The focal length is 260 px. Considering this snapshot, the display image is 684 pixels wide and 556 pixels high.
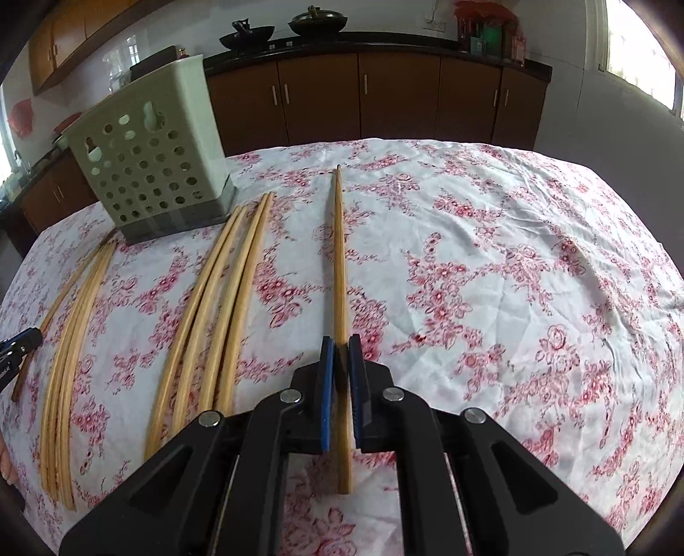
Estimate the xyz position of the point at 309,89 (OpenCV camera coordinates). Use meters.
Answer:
(-0.153, -0.897, 1.021)

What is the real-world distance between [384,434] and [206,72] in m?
1.460

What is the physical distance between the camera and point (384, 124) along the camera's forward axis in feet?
3.904

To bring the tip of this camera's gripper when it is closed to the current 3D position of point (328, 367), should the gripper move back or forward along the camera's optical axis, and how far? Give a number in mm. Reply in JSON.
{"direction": "back", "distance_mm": 33}

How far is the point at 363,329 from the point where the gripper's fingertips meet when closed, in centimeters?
1.6

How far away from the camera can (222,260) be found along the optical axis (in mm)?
173

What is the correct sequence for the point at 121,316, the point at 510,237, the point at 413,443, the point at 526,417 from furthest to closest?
the point at 510,237, the point at 121,316, the point at 526,417, the point at 413,443

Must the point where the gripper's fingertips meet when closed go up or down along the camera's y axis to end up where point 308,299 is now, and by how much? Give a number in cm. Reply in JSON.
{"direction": "up", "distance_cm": 2.4}

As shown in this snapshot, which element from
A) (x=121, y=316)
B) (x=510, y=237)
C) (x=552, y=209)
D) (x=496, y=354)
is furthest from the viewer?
(x=552, y=209)

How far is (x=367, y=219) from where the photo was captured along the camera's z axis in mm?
200

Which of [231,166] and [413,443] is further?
[231,166]

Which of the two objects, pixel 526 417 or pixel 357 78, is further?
pixel 357 78

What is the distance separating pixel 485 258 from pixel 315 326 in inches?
4.95

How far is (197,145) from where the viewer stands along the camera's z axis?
0.154m

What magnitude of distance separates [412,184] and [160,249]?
0.786 feet

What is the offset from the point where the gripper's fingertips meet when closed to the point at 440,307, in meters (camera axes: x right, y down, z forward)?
(0.055, -0.019, 0.014)

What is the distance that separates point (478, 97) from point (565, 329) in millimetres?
1484

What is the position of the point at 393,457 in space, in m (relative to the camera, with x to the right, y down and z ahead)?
(0.023, 0.078, 0.094)

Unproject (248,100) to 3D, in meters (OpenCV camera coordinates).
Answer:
(-0.455, -0.864, 1.018)

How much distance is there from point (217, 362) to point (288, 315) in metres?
0.049

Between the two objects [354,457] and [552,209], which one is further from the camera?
[552,209]

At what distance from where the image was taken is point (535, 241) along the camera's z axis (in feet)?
0.582

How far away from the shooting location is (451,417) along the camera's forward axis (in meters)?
0.071

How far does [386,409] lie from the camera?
0.244ft

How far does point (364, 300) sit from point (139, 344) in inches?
5.94

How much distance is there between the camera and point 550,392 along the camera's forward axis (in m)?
0.100

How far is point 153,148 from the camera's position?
143 mm
